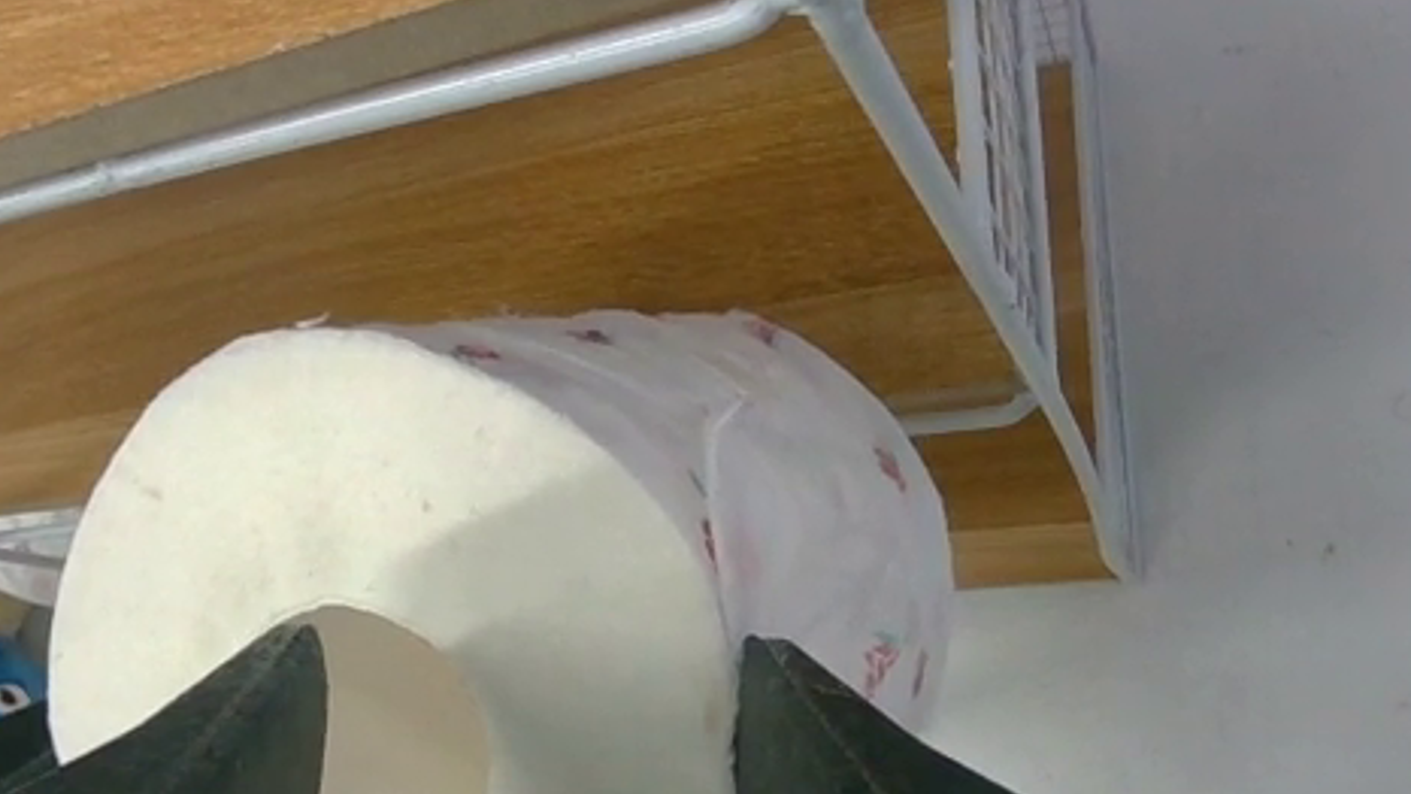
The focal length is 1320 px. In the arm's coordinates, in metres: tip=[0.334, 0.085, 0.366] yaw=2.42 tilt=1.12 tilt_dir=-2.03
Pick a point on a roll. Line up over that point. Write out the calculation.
Roll: at (546, 504)
Going straight down, the gripper lands at: (540, 652)
Error right in the image ≈ 0.004 m
Error up in the image ≈ 0.017 m
Image right, in the arm's axes = (cos(yaw), sin(yaw)) = (cos(2.42), sin(2.42)) = (-0.751, 0.661)
Image up, in the arm's axes = (-sin(yaw), cos(yaw)) = (-0.661, -0.751)
Move = error right × image right + error up × image up = 0.004 × (-0.751, 0.661) + 0.017 × (-0.661, -0.751) = (-0.014, -0.010) m
Target = tip + move = (0.334, 0.085) + (-0.014, -0.010) = (0.320, 0.075) m
Distance to move = √((-0.014)² + (-0.010)²) = 0.017 m
Lined up already (within 0.02 m)? 0.017 < 0.02, so yes
